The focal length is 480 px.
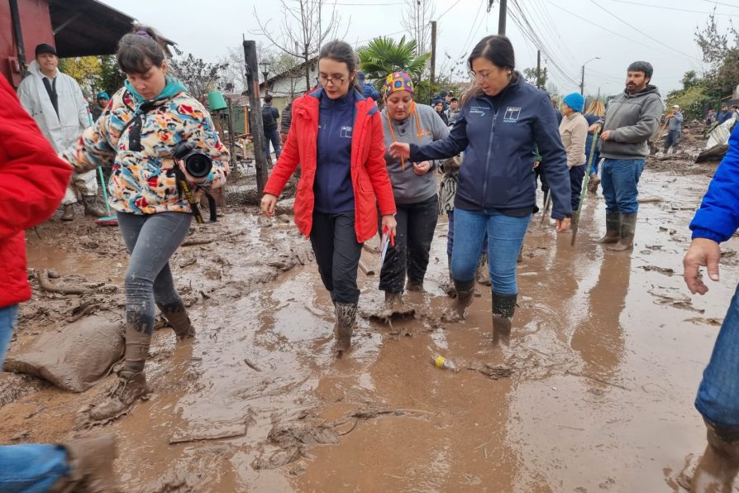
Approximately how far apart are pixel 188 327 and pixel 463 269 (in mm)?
2088

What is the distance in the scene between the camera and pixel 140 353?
107 inches

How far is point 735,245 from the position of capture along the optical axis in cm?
612

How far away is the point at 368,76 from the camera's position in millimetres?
10211

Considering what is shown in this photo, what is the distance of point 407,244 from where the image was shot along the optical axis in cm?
430

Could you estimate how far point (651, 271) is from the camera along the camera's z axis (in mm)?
5141

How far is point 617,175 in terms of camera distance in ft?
18.6

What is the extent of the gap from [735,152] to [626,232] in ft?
14.9

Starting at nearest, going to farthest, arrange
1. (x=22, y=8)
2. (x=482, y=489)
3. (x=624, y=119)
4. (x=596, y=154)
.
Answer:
(x=482, y=489) → (x=624, y=119) → (x=22, y=8) → (x=596, y=154)

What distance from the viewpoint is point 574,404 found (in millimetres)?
2689

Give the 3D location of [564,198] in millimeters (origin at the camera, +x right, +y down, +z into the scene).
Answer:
(1240, -307, 3023)

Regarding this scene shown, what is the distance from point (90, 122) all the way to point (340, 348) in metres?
5.94

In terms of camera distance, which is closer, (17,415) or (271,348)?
(17,415)

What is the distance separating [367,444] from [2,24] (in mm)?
7731

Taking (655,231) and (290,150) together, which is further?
(655,231)

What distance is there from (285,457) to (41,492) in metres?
1.01

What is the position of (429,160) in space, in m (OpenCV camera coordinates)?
(0.47, -0.67, 3.72)

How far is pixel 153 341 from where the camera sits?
141 inches

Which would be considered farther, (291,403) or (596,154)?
(596,154)

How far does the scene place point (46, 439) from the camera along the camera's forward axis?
2484 mm

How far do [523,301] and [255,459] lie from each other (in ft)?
9.54

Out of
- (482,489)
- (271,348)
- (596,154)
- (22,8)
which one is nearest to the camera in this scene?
(482,489)

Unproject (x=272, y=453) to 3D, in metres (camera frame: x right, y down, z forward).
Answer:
(-0.47, 1.00, 2.30)
